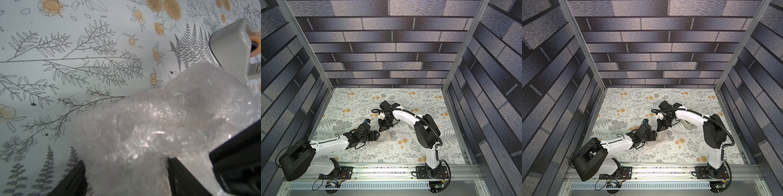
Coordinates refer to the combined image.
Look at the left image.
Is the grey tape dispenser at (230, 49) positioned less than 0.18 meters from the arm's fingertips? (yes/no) No.
